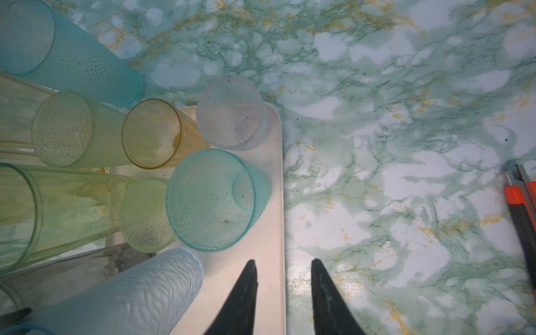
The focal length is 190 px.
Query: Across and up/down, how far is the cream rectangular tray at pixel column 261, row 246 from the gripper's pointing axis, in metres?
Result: Aligning the claw with the cream rectangular tray at pixel column 261, row 246 in the tool frame takes 0.027 m to the left and 0.126 m down.
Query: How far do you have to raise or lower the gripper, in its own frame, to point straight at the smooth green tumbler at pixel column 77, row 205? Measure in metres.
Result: For the arm to point straight at the smooth green tumbler at pixel column 77, row 205, its up/down shift in the gripper frame is 0.024 m down.
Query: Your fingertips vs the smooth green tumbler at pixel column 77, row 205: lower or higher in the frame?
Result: In the frame, the fingertips appear lower than the smooth green tumbler at pixel column 77, row 205.
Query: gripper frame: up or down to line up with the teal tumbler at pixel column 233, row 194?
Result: To aim directly at the teal tumbler at pixel column 233, row 194, the end effector must shift, in its own frame, down.
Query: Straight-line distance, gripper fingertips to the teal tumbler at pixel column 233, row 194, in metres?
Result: About 0.184 m straight-line.
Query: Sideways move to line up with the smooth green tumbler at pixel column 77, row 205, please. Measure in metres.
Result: Around 0.189 m to the left.
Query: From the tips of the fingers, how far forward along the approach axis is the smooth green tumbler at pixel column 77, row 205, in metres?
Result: 0.079 m from the fingertips.
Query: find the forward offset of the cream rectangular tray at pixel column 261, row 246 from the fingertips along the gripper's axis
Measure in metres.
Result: Around 0.121 m to go.
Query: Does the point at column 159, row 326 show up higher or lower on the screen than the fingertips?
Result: The point at column 159, row 326 is lower in the image.
